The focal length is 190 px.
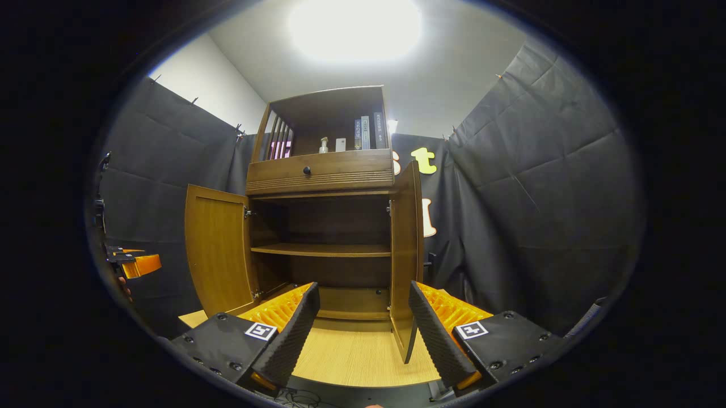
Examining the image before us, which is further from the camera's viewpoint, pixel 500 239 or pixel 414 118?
pixel 414 118

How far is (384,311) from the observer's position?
0.62 metres

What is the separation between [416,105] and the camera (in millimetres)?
1632

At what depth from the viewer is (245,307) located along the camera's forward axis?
0.49 meters

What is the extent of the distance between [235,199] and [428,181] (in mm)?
1335

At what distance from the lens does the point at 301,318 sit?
0.303ft

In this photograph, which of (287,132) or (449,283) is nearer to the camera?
(287,132)

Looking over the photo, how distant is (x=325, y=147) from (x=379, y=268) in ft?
2.59

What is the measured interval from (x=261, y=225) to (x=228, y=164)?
32.66 inches

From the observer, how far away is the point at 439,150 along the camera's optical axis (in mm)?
1495

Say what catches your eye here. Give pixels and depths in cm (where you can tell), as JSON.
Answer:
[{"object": "light wooden platform", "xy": [351, 354]}, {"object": "dark knob", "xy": [306, 170], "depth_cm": 58.9}]

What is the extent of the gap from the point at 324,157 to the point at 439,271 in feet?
4.18

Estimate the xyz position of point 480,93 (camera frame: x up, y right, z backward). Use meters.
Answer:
(1.426, 1.269, -1.302)

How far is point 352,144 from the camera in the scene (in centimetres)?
95.0

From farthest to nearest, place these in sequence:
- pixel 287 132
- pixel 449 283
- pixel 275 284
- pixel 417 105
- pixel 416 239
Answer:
pixel 417 105 → pixel 449 283 → pixel 287 132 → pixel 275 284 → pixel 416 239

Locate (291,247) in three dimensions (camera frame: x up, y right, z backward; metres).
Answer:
(-0.180, -0.293, -0.676)

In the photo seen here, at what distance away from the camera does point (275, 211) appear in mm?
827

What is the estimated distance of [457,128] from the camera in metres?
1.27
